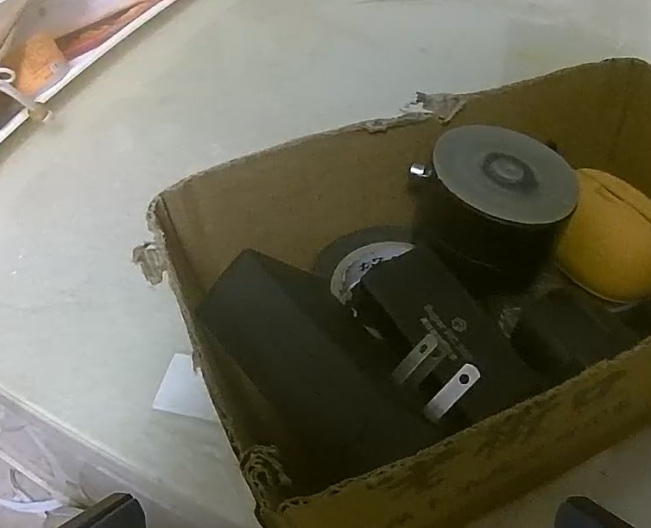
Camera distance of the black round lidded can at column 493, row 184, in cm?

22.6 cm

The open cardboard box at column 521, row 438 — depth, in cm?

16.8 cm

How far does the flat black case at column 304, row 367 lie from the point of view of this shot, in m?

0.182 m

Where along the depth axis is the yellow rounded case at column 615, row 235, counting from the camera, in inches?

9.3 in

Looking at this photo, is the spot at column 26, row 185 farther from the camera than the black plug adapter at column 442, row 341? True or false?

True

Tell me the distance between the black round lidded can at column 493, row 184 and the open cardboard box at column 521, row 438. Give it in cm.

9.7 cm

